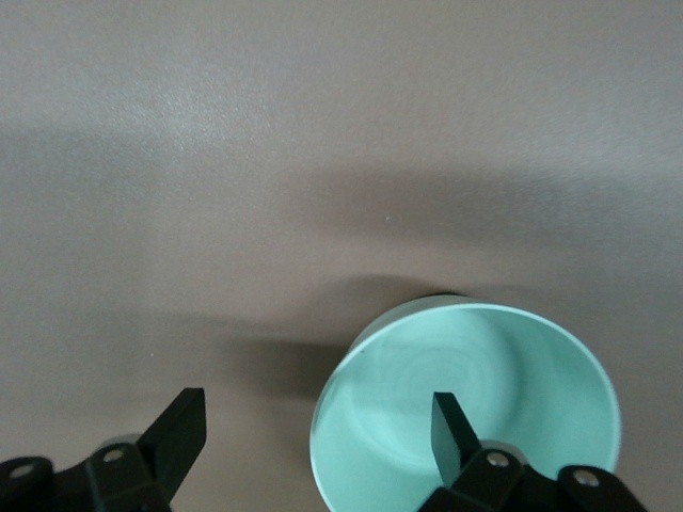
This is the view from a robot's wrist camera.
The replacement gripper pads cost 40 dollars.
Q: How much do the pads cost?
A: 40 dollars
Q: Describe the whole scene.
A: A plain grey-beige surface with soft shadows and a faint sheen fills most of the view. A mint-green cup or bowl sits at the lower right, its open top facing the camera. Two black gripper fingers with visible screws reach in from the bottom, one of them over the container.
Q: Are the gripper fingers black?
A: Yes, they're black.
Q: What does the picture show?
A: A mint-green, round, open container sits on a plain greyish surface, with two black gripper fingers at the bottom edge.
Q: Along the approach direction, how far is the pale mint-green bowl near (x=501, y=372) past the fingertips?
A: 3.6 cm
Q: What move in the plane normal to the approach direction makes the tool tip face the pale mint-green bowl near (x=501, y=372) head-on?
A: right by 8.6 cm, up by 0.5 cm
